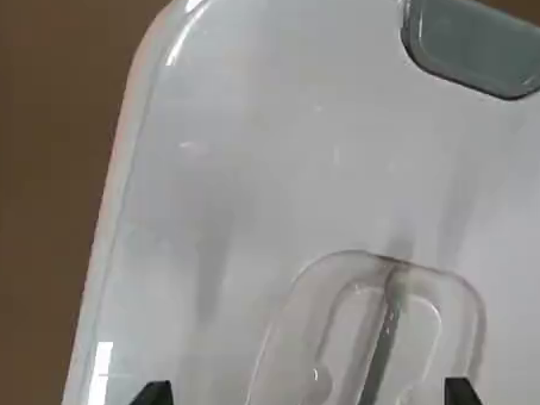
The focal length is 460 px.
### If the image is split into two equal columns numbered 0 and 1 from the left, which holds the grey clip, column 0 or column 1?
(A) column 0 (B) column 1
B

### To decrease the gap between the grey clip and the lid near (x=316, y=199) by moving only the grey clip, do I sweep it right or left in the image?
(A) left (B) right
A

